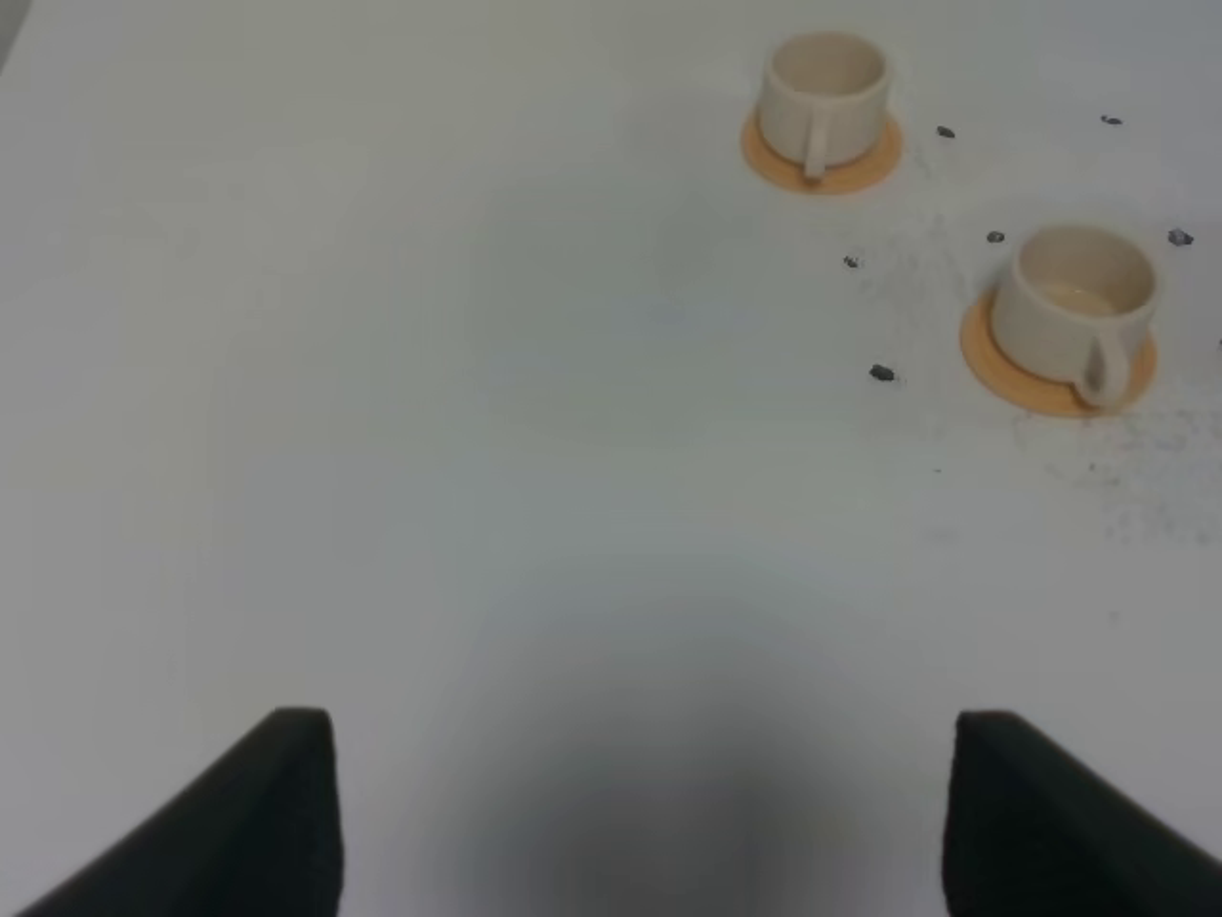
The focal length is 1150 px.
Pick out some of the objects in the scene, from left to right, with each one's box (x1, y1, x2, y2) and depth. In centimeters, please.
- round orange coaster: [741, 111, 903, 195], 51.2 cm
- beige cup: [758, 32, 892, 180], 48.0 cm
- round orange coaster: [960, 290, 1157, 418], 44.8 cm
- beige cup: [991, 225, 1161, 407], 44.8 cm

